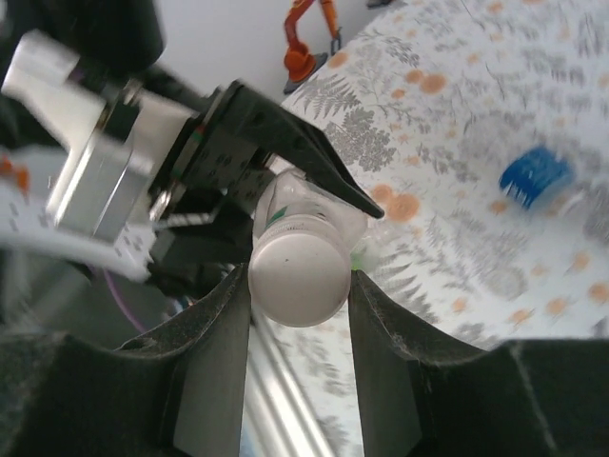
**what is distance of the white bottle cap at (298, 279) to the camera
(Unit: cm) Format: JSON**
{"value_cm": 13.9}

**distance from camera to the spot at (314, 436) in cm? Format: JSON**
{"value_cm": 44.8}

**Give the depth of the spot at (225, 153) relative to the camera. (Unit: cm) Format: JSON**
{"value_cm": 20.2}

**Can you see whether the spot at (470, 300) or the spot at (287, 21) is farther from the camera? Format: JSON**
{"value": "spot at (287, 21)"}

